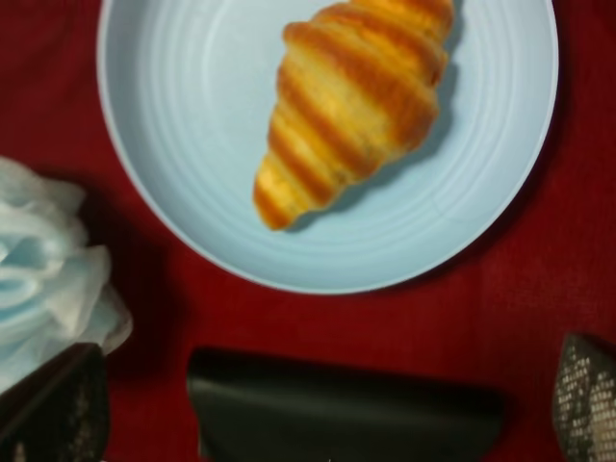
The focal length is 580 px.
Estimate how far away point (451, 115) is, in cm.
31.4
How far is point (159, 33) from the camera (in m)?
0.313
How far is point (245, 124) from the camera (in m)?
0.324
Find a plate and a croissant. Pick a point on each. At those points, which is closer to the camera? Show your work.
Plate: at (187, 66), depth ≈ 31.9 cm
Croissant: at (362, 67), depth ≈ 26.4 cm
Comparison: 26.4 < 31.9
Closer: croissant
